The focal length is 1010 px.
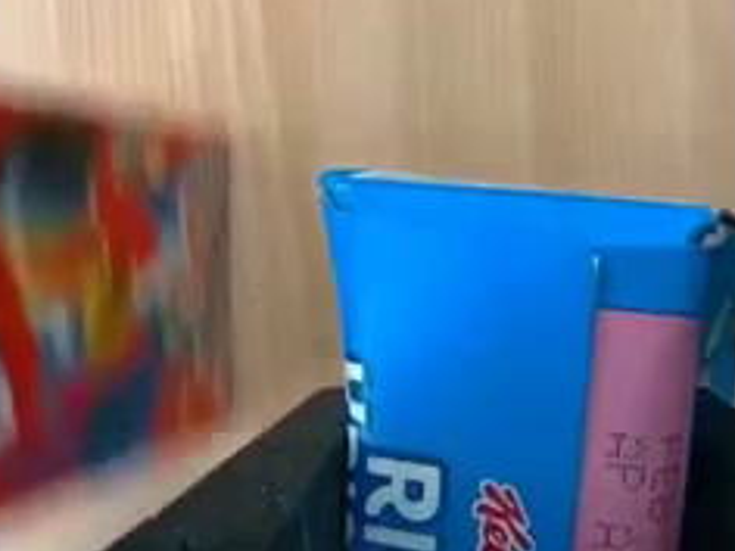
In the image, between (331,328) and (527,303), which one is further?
(331,328)

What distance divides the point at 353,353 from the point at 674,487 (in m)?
0.030

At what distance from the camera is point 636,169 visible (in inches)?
8.46

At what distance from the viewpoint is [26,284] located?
0.580 feet

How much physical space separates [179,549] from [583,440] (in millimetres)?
35

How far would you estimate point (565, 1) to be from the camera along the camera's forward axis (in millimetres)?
217

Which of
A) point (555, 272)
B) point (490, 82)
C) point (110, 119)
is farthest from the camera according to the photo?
point (490, 82)

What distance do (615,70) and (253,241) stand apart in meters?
0.094

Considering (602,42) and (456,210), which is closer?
(456,210)

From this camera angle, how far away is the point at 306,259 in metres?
0.241

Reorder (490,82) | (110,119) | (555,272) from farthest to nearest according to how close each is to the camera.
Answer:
(490,82) → (110,119) → (555,272)

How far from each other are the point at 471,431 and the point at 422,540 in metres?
0.011

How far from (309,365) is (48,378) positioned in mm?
74

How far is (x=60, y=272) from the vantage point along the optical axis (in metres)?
0.185

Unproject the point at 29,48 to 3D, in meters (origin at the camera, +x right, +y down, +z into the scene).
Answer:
(-0.087, -0.059, 0.263)

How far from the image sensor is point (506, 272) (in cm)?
8.6

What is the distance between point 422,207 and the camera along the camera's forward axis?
0.294 feet

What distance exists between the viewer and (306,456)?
86 mm

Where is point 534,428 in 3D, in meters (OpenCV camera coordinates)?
(0.014, 0.013, 0.086)

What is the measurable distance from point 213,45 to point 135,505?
117mm

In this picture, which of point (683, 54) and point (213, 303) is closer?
point (683, 54)

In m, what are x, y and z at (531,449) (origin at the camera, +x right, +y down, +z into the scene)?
(0.014, 0.015, 0.086)

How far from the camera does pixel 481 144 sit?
226 millimetres
